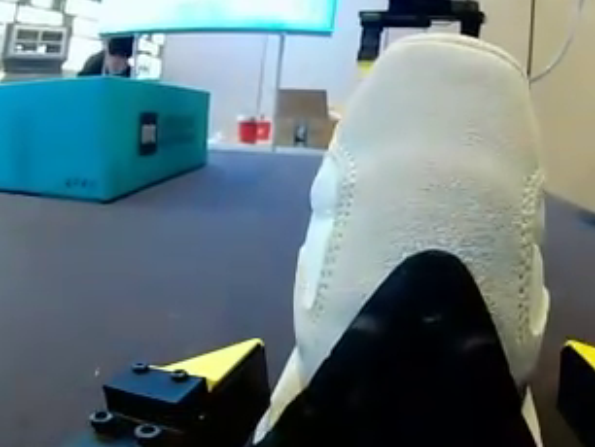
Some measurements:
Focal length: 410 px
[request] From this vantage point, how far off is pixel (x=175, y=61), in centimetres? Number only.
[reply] 257.0
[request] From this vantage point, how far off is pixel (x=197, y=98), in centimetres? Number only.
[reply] 70.0
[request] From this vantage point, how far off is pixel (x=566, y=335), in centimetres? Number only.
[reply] 17.9
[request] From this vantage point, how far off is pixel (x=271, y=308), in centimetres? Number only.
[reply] 22.7
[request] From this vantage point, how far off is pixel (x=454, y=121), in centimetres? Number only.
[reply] 7.5
